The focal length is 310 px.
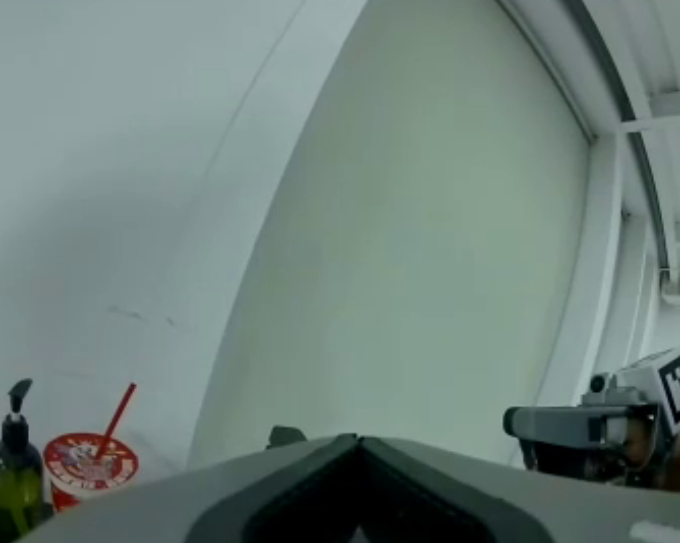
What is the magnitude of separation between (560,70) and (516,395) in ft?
5.238

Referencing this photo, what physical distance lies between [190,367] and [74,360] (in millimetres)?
150

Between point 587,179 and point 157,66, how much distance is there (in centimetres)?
199.5

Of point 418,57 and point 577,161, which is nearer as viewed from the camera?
point 418,57

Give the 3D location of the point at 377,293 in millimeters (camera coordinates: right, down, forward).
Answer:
(95, 56, 770)

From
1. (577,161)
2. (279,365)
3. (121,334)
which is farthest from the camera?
(577,161)

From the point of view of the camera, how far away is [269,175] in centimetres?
42.1

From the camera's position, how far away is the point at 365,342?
2.502 feet

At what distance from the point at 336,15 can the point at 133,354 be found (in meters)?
0.615

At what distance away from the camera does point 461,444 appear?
1.014 m

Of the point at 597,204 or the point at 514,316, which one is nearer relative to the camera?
the point at 514,316

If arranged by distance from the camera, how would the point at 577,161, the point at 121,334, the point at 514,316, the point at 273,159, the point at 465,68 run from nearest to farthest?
the point at 121,334, the point at 273,159, the point at 465,68, the point at 514,316, the point at 577,161

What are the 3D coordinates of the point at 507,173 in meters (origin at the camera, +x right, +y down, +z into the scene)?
(0.608, -0.364, 1.017)

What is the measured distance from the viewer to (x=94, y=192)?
1.034 feet

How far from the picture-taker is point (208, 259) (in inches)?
15.25

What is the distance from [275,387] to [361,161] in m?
0.565

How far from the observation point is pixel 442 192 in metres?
0.857

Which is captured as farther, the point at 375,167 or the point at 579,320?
the point at 579,320

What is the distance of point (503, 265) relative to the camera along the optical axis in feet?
3.396

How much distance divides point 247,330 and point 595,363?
8.120 ft

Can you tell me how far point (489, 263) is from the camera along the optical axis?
98.9 centimetres

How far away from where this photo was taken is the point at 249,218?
41.0 centimetres

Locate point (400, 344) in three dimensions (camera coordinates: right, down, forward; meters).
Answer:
(0.164, 0.201, 0.818)
